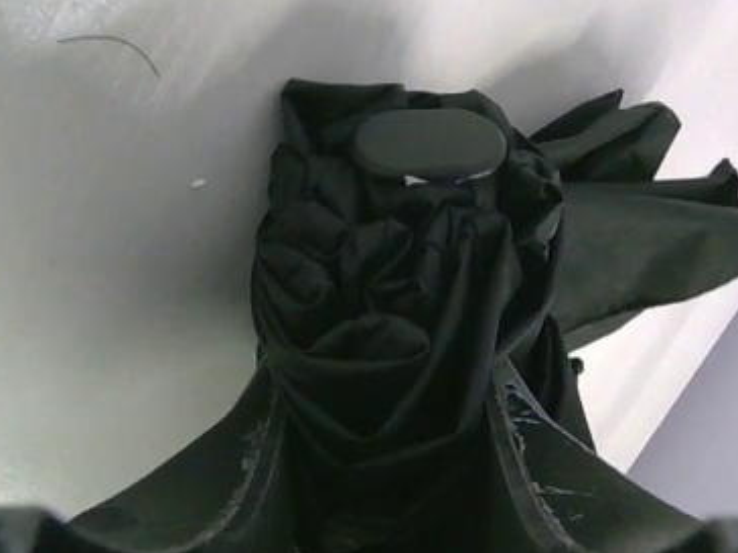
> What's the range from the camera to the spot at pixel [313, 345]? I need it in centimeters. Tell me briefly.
The spot at pixel [313, 345] appears at a camera distance of 12.0 cm.
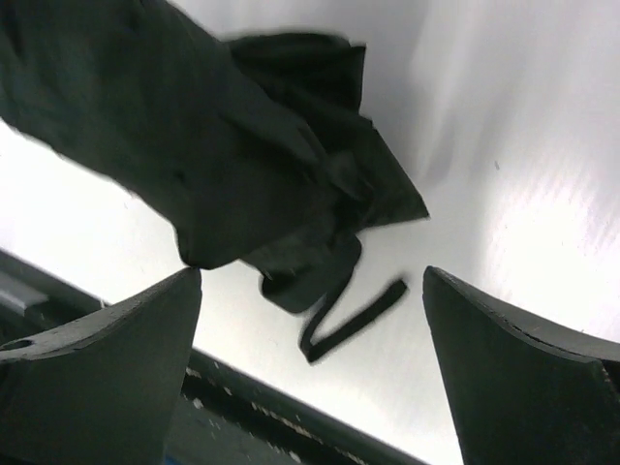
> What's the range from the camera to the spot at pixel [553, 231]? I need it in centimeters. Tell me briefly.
The spot at pixel [553, 231] appears at a camera distance of 18.1 cm.
